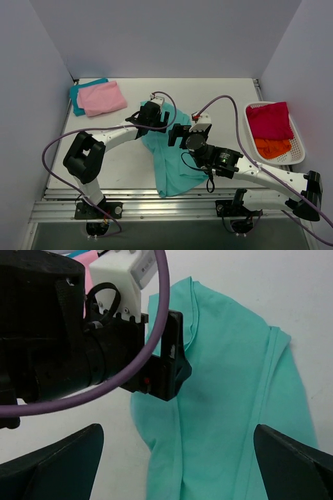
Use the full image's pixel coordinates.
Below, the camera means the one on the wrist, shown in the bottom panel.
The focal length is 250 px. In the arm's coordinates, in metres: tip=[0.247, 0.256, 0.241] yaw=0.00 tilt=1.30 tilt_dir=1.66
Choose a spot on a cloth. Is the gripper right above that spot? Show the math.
Cloth: pixel (231, 401)
Going straight down, the gripper lands at: (231, 472)
Gap right in the picture: about 0.009 m
Gap up in the picture: about 0.107 m
Picture right, in the arm's axes = (cos(yaw), sin(yaw)) = (cos(0.00), sin(0.00)) = (1.000, 0.000)
Picture up, in the arm's axes = (-sin(yaw), cos(yaw)) = (0.000, 1.000)
Move = gap right * picture right + gap up * picture up = 0.009 * (1.000, 0.000) + 0.107 * (0.000, 1.000) = (0.009, 0.107) m
Goal = tip + move = (0.247, 0.256) + (0.009, 0.107) = (0.256, 0.363) m
Length of the move = sqrt(0.009^2 + 0.107^2) = 0.107 m
Lined up (within 0.02 m)? 0.107 >= 0.02, so no
